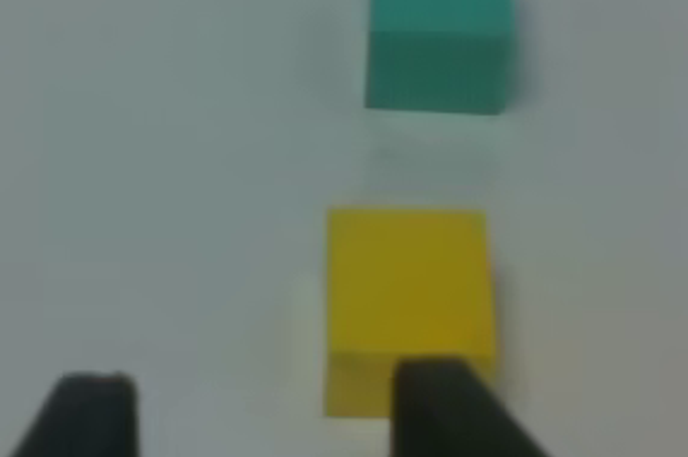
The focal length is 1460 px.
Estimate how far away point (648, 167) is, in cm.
41.8
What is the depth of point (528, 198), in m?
0.413
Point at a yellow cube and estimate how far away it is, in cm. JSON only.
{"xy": [407, 297], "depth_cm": 36.1}
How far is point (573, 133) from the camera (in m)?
0.426
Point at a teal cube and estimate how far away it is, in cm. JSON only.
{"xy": [439, 18], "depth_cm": 40.9}
